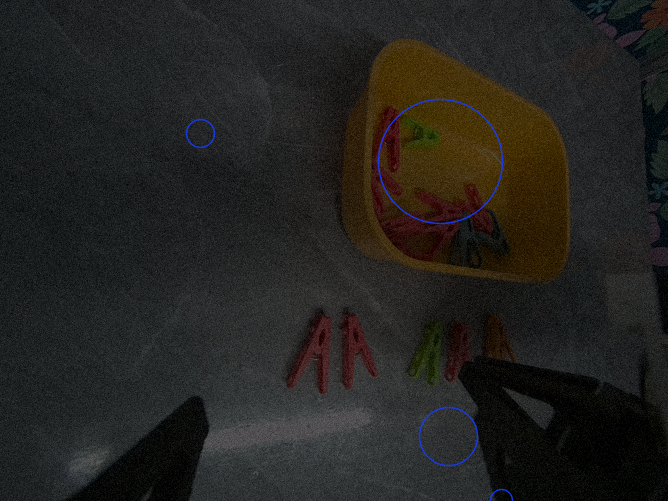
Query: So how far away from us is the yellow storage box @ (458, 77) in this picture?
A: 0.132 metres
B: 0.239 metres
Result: B
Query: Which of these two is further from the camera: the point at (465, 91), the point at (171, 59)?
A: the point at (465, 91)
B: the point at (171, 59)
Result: A
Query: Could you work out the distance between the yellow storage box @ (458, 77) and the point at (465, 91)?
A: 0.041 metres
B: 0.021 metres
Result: B
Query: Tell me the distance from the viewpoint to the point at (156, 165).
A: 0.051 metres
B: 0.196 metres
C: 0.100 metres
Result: B
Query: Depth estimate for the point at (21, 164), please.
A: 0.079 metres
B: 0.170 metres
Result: B
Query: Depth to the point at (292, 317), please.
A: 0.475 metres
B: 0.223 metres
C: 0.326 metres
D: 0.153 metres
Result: B
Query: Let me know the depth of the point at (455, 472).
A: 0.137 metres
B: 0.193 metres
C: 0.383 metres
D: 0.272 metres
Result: D
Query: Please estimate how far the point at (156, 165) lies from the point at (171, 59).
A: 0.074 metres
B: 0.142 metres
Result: A
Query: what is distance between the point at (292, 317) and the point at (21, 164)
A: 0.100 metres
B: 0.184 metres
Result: B
